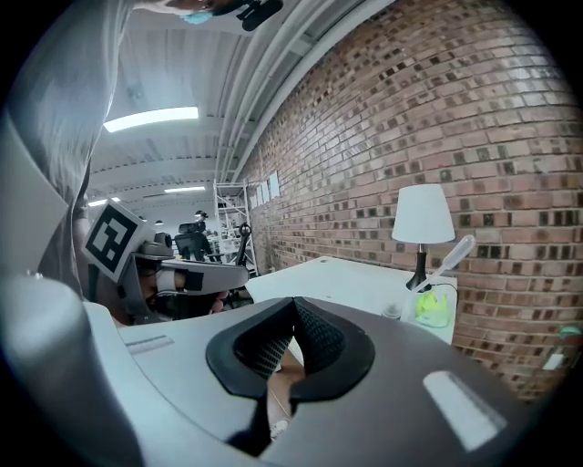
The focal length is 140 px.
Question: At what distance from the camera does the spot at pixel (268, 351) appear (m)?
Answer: Around 0.069 m

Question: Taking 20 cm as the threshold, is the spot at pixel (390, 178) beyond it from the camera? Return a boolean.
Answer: True

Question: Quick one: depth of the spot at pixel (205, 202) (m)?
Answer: Around 4.259 m

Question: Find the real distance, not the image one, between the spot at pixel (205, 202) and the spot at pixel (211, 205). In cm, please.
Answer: Around 27.2 cm

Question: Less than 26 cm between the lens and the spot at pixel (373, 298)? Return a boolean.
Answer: False

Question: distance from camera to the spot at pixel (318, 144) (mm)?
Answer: Around 915 mm

